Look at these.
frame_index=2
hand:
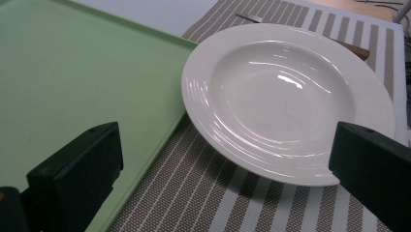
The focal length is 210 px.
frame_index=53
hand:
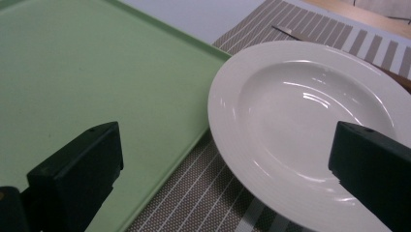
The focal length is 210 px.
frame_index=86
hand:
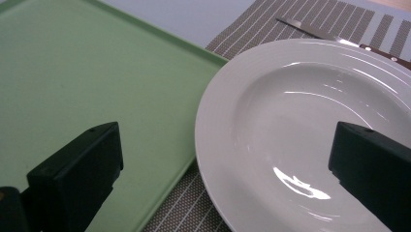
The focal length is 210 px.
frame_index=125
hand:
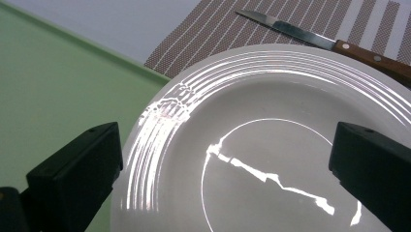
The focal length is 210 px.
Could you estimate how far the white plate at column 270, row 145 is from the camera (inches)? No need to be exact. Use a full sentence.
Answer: In camera coordinates, the white plate at column 270, row 145 has a depth of 6 inches.
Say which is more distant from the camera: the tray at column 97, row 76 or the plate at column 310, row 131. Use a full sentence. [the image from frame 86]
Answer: Of the pair the tray at column 97, row 76 and the plate at column 310, row 131, the one farther out is the tray.
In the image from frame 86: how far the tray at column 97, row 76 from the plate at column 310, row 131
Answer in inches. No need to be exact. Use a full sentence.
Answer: The actual distance between the tray at column 97, row 76 and the plate at column 310, row 131 is close to 9 inches.
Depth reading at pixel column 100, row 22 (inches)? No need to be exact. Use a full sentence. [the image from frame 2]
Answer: Seen from the camera, pixel column 100, row 22 lies at a depth of 13 inches.
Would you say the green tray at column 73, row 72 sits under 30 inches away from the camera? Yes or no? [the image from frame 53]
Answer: yes
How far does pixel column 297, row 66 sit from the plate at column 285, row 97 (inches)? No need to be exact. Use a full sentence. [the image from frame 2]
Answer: From the plate at column 285, row 97 to pixel column 297, row 66 it is 2 inches.
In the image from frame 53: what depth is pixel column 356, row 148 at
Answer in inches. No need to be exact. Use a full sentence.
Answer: The distance from the camera to pixel column 356, row 148 is 3 inches.
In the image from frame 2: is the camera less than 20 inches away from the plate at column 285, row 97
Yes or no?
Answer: yes
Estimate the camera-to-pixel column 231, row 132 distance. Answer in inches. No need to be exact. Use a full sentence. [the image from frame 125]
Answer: The camera sees pixel column 231, row 132 at a depth of 6 inches.
